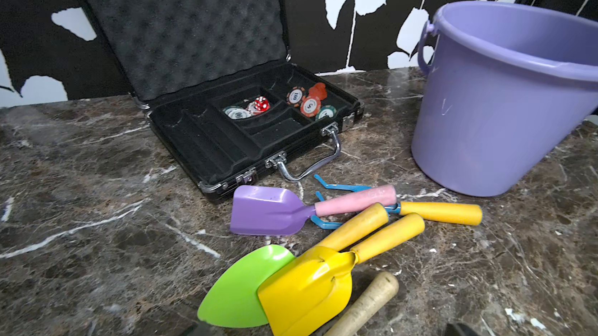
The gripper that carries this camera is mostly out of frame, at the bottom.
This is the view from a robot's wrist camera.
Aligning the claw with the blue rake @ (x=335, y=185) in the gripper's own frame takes 13 mm right and 51 mm down.
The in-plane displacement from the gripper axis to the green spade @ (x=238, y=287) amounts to 86 mm left and 91 mm down.
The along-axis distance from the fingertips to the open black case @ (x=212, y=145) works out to 292 mm.
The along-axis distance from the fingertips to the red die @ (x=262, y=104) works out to 380 mm.
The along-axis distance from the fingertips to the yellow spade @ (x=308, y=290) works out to 104 mm.
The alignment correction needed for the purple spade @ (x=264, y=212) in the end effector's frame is 76 mm left and 61 mm down.
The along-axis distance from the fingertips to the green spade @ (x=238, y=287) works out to 111 mm.
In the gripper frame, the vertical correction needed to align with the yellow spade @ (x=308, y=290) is 88 mm down.
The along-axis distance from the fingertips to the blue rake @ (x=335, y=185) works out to 247 mm.
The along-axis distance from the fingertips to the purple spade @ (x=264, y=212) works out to 193 mm.
